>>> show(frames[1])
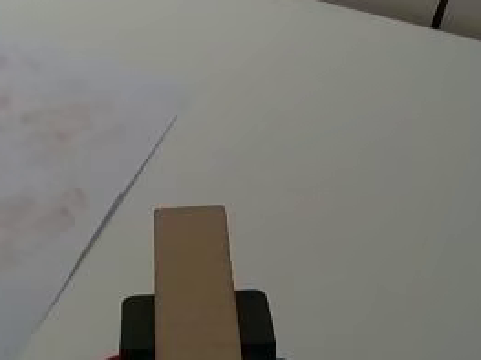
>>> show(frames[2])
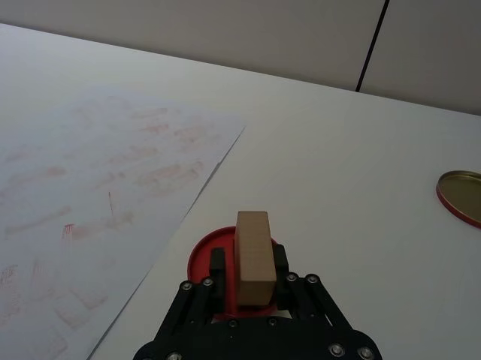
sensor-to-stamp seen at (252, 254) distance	16.2 cm
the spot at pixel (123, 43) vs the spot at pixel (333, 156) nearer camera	the spot at pixel (333, 156)
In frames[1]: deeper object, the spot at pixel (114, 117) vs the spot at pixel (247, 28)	the spot at pixel (247, 28)
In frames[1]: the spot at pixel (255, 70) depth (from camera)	37.2 cm
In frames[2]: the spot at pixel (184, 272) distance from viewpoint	19.8 cm
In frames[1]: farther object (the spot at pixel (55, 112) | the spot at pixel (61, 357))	the spot at pixel (55, 112)
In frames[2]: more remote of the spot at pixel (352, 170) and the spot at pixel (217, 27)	the spot at pixel (217, 27)
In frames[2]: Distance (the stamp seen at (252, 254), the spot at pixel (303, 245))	7.1 cm
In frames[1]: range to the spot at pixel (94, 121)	32.5 cm
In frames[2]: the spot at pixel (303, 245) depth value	21.9 cm
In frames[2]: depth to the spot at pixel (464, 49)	32.0 cm
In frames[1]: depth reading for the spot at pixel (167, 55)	37.1 cm
